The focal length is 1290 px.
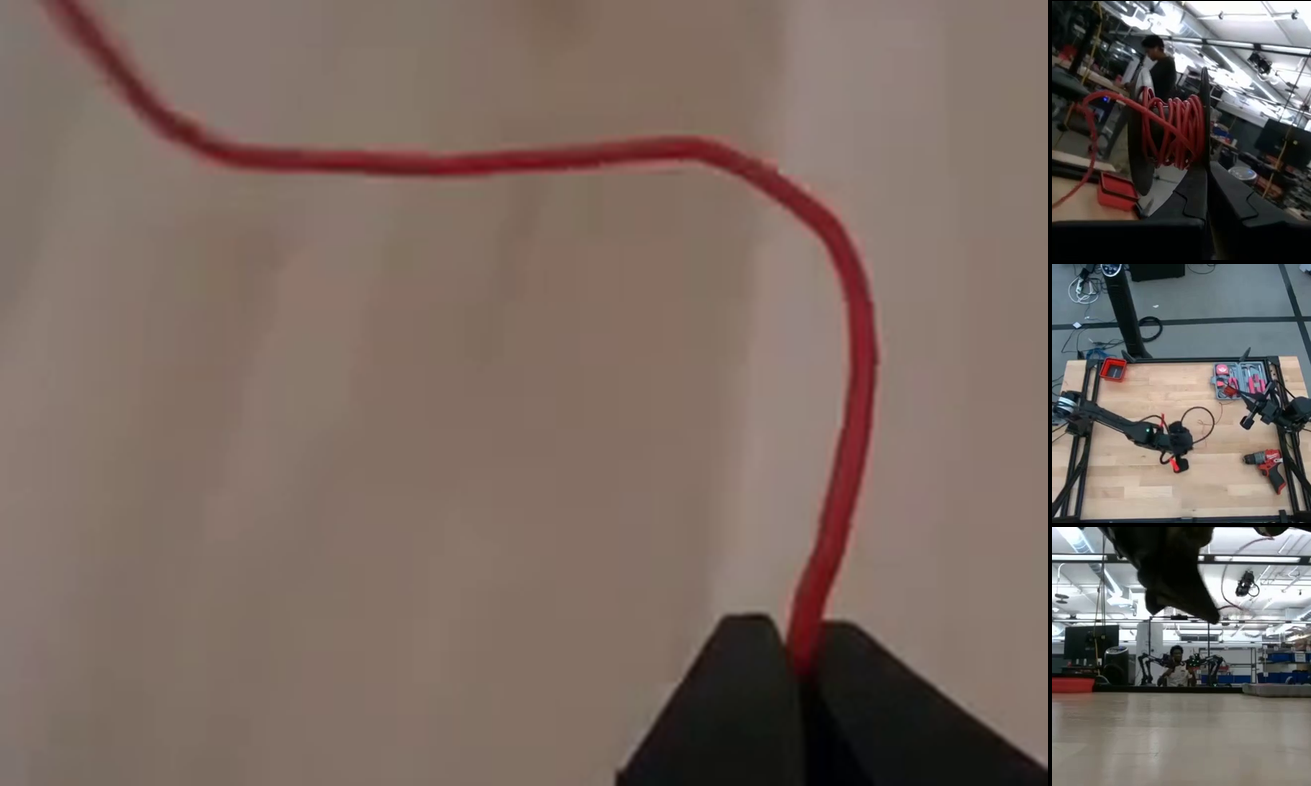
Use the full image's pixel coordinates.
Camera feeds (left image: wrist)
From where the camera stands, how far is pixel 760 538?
0.214 meters

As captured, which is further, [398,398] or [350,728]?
[398,398]

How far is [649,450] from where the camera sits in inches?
8.74

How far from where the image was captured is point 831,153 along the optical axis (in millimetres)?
247

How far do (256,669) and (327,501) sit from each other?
30 mm

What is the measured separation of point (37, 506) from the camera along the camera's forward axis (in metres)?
0.222

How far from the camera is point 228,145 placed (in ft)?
0.826

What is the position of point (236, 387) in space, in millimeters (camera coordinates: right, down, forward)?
(-48, -1, 230)

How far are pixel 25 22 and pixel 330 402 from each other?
103 millimetres

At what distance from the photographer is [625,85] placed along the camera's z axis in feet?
0.838

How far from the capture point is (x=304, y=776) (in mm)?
201

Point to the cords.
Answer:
(455, 160)

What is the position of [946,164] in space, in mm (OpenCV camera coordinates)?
(83, -45, 246)

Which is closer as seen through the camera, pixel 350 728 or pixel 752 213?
pixel 350 728

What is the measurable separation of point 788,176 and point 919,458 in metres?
0.062

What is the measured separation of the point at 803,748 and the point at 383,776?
13.3cm

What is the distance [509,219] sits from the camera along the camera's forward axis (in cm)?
24.3

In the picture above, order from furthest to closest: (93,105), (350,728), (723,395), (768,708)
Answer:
(93,105) > (723,395) > (350,728) > (768,708)
